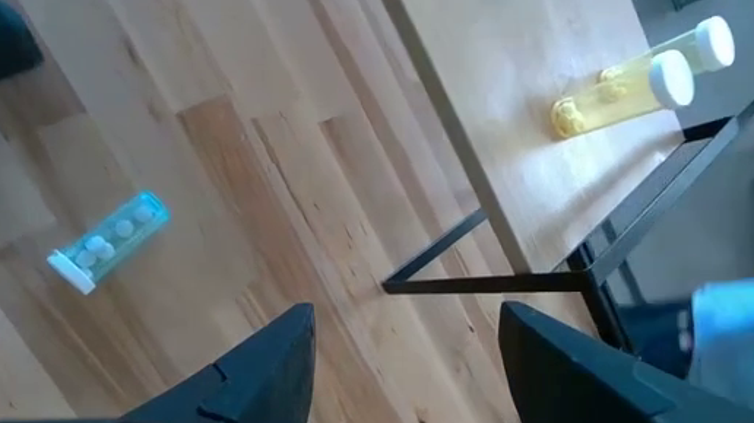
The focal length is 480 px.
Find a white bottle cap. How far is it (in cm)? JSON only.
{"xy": [671, 72], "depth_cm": 21.3}
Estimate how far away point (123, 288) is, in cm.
27.4
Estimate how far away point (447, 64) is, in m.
0.226
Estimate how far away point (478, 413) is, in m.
0.409
